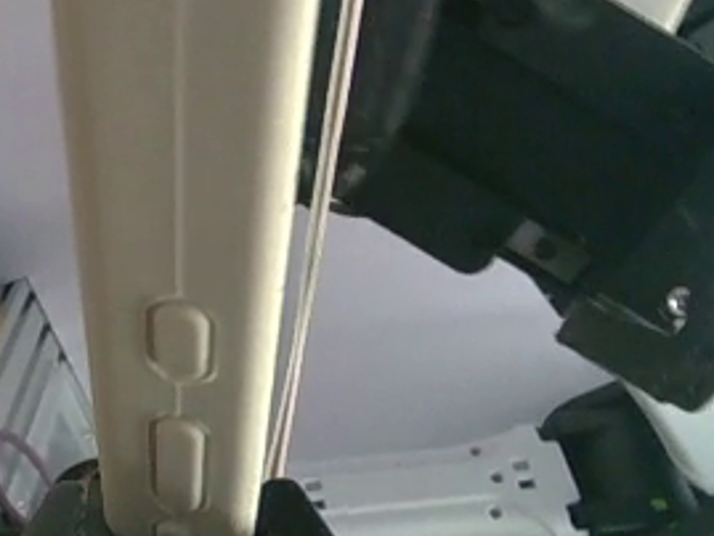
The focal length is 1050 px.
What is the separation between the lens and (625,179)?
0.775 feet

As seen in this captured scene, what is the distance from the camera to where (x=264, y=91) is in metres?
0.06

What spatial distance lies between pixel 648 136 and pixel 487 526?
1.089 ft

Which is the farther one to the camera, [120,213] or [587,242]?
[587,242]

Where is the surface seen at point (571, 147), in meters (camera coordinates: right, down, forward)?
(0.045, -0.027, 0.235)

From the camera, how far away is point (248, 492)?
0.255ft

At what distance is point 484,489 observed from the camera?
539 mm

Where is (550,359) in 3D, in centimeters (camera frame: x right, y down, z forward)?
(15.0, 7.1, 87.7)

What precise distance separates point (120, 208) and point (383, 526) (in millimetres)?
486

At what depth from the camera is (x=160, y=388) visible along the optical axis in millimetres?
70

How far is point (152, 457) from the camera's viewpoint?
7.5 cm

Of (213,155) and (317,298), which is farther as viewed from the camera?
(317,298)

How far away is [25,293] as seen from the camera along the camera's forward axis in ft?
2.59

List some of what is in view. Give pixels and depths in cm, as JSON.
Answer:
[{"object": "case", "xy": [179, 54], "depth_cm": 5.3}]

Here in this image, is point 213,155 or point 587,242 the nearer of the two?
point 213,155

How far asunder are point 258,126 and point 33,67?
708 mm

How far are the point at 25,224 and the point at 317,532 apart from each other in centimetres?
72.9

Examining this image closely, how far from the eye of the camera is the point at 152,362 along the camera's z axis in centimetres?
6.9
